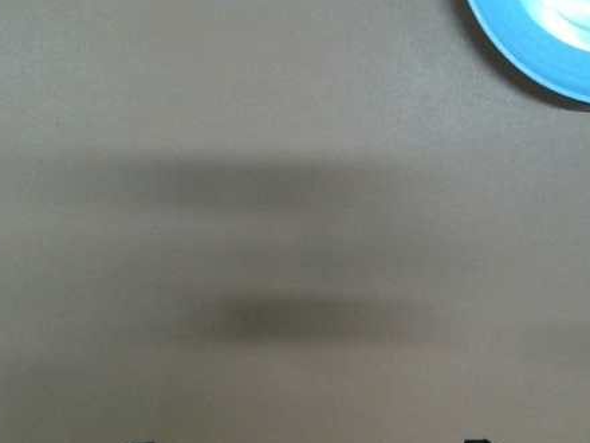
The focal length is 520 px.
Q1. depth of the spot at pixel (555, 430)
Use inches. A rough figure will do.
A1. 13 inches

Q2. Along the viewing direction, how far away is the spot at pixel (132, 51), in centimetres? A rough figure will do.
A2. 33 centimetres

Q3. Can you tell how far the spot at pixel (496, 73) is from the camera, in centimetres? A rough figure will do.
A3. 30 centimetres

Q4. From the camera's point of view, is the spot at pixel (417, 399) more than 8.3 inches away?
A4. Yep

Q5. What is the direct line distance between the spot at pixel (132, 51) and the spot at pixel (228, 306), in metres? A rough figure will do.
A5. 0.17 metres

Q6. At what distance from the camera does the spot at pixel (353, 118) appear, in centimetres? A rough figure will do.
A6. 31 centimetres

